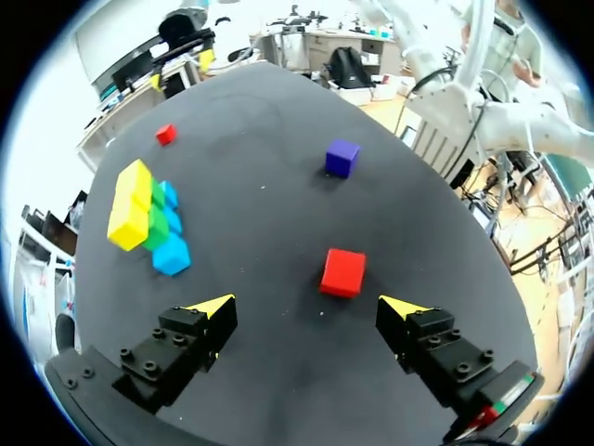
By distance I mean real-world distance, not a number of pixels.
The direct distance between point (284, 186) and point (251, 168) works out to 5.8cm.
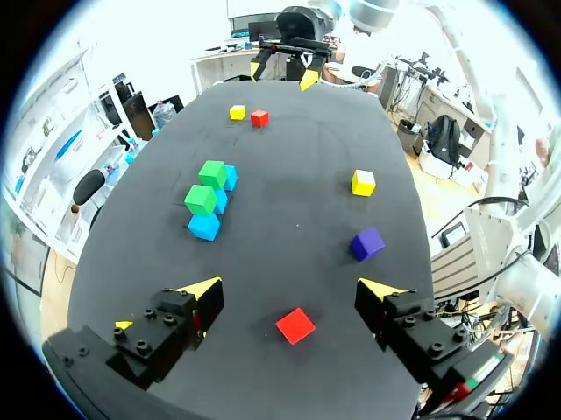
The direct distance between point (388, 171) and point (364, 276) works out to 22.6cm.
